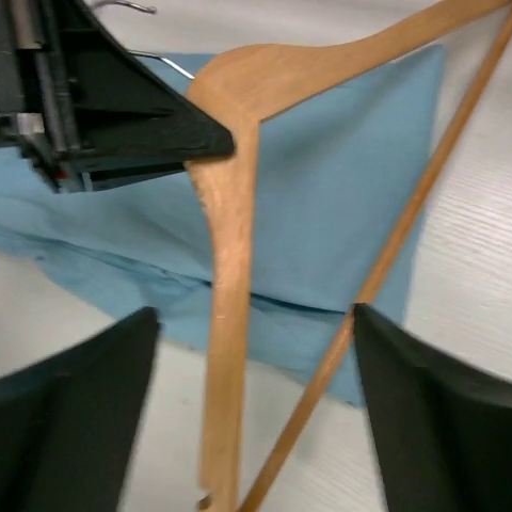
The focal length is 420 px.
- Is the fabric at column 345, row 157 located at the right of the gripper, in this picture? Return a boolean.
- true
